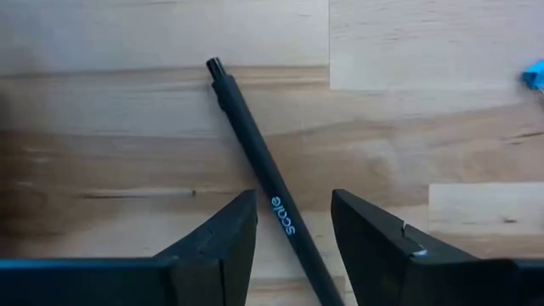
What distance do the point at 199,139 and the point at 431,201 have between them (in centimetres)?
11.1

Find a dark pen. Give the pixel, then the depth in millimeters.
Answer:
(246, 127), 119 millimeters

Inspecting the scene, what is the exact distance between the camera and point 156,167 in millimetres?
125

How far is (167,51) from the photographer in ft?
0.40

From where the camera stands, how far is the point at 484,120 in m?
0.13

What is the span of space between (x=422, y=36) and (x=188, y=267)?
0.13 m

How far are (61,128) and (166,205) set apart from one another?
0.06 metres

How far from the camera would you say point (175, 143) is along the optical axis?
12.4 cm

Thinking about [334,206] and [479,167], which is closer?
[334,206]

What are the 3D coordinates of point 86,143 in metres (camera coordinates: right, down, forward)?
(-0.084, -0.005, 0.123)

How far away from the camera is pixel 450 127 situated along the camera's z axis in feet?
0.41

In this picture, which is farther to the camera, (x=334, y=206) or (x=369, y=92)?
(x=369, y=92)

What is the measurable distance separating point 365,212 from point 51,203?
0.14 metres

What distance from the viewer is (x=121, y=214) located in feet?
0.41

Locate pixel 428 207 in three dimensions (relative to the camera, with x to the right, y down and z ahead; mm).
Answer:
(73, 25, 129)

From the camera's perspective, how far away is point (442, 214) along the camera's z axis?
0.424 ft

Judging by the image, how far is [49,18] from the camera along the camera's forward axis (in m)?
0.12
